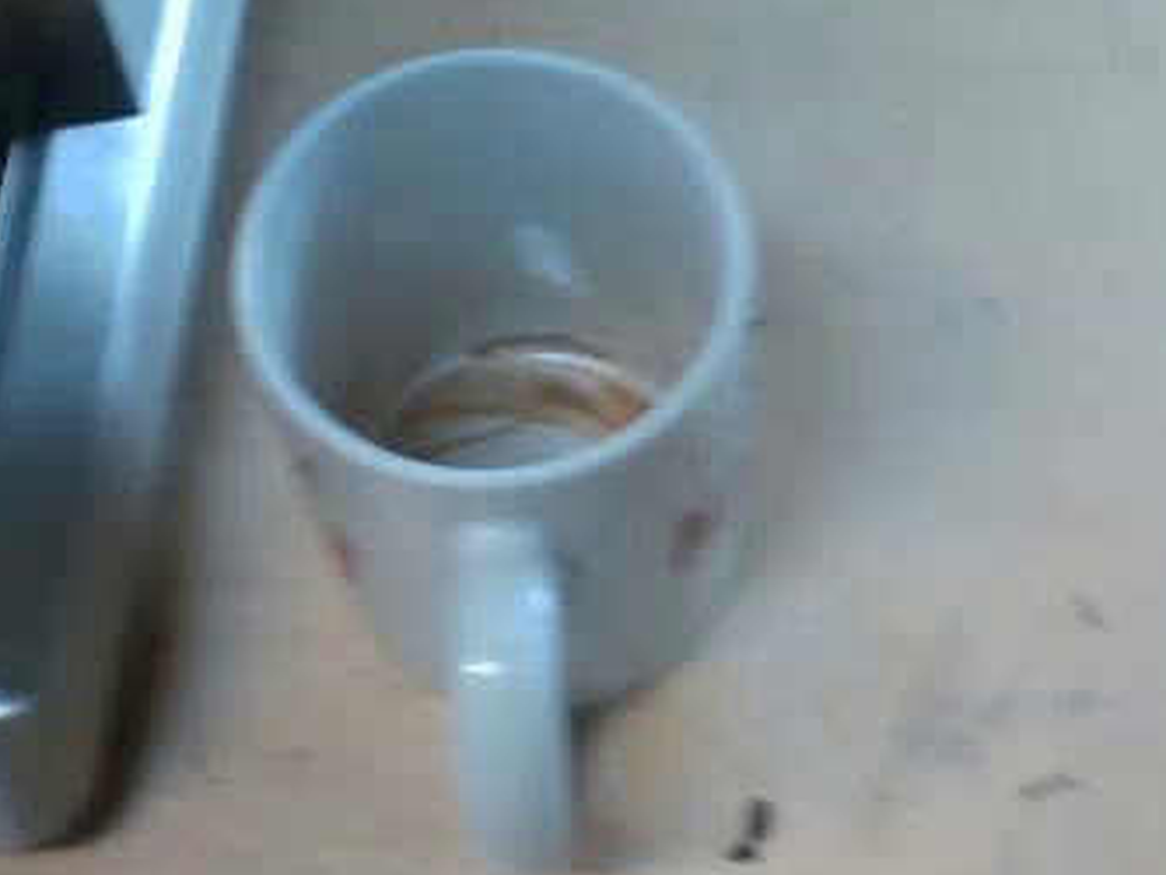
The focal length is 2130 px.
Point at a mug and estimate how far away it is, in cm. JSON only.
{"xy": [491, 274], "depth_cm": 39.5}
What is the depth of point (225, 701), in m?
0.413
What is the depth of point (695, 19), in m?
0.471
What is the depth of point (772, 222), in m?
0.450
